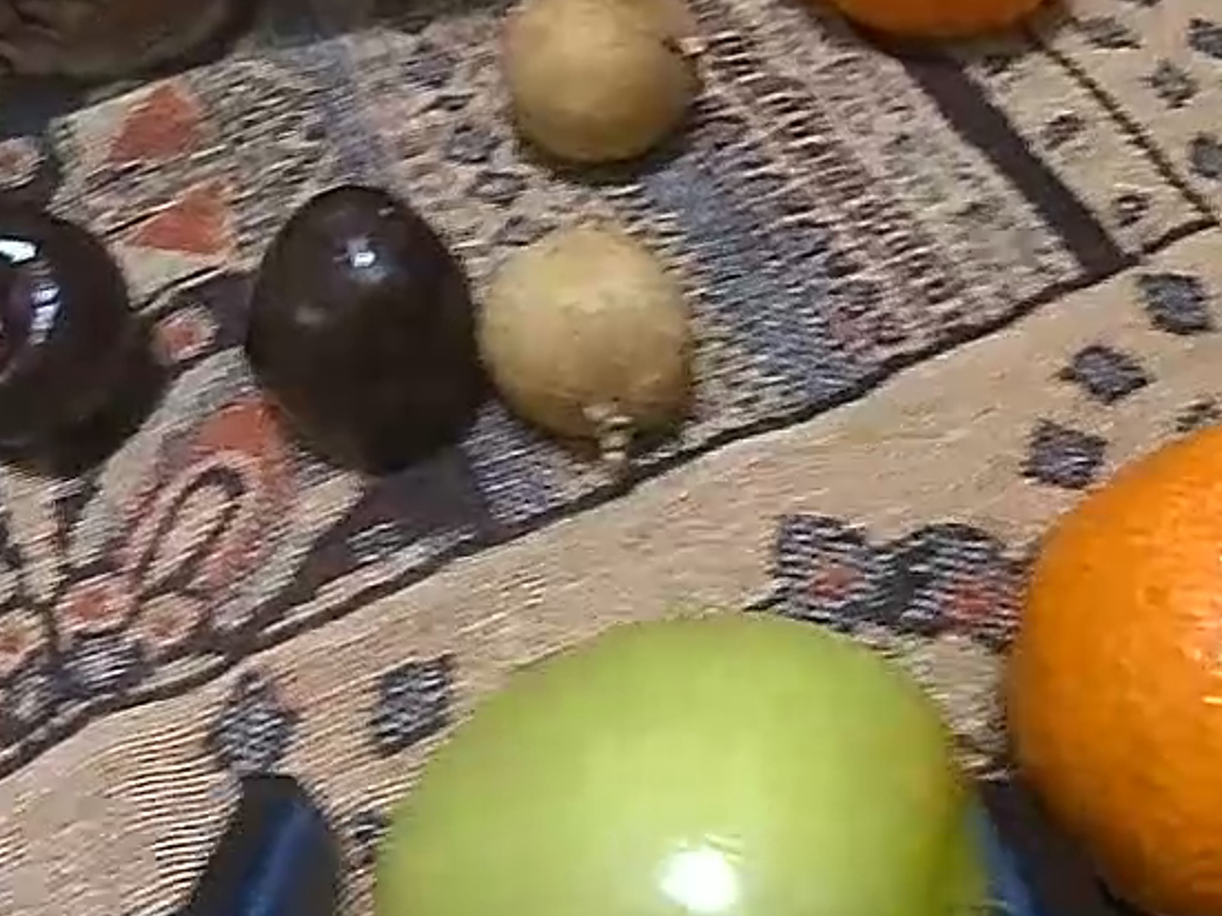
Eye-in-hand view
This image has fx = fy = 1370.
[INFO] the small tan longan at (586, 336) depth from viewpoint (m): 0.138
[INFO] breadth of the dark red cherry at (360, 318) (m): 0.024
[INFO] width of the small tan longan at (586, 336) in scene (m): 0.021
